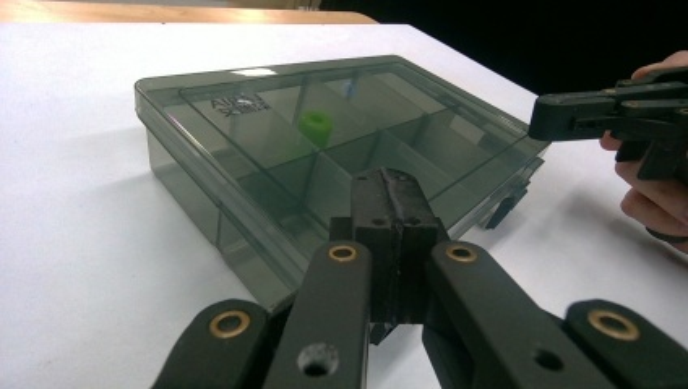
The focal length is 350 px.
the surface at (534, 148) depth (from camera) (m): 0.224
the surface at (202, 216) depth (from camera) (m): 0.151
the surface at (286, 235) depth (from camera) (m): 0.115
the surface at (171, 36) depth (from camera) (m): 0.299
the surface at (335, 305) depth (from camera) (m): 0.058
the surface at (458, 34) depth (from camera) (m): 1.001
